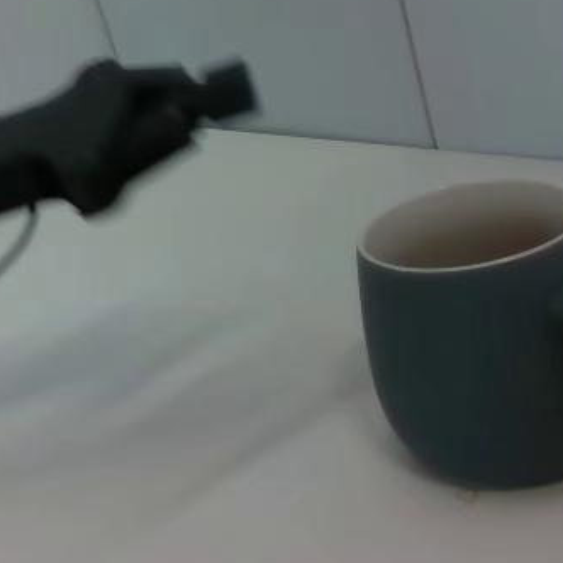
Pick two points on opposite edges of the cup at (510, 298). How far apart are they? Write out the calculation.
Physical size ≈ 11.2 cm
Opposite edges: (497, 181), (533, 485)
Apparent size = √((533 - 497)² + (485 - 181)²) = 306 px
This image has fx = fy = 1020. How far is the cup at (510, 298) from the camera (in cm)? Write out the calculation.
Distance from the camera = focal length · physical size / apparent size = 1020 · 11.2 / 306 = 37.3 cm
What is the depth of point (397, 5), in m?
0.670
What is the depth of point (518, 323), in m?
0.340
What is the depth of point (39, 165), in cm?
41.9
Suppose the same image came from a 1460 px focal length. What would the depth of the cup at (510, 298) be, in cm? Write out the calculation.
Distance from the camera = focal length · physical size / apparent size = 1460 · 11.2 / 306 = 53.4 cm
